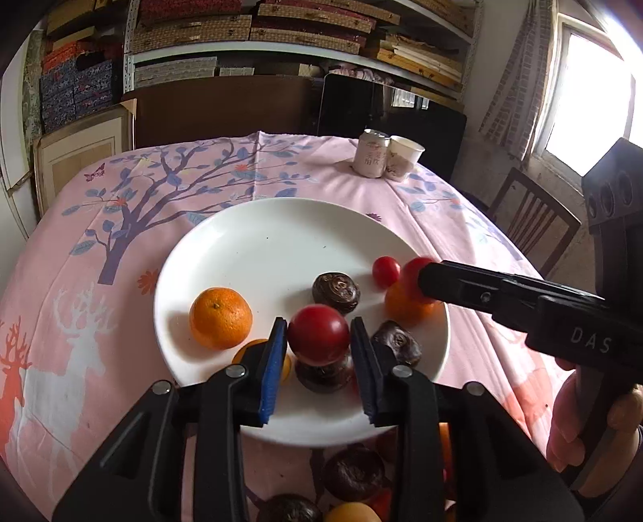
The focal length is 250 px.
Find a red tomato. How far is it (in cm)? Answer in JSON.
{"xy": [318, 330], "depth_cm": 10.4}
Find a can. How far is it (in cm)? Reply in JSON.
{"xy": [369, 162], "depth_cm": 44.5}
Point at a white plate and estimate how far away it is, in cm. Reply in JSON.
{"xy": [264, 249], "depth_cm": 26.0}
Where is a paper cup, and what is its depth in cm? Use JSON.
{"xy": [402, 154], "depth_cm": 43.5}
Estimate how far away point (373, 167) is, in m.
0.45
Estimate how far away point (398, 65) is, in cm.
91.3
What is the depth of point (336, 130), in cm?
104.9
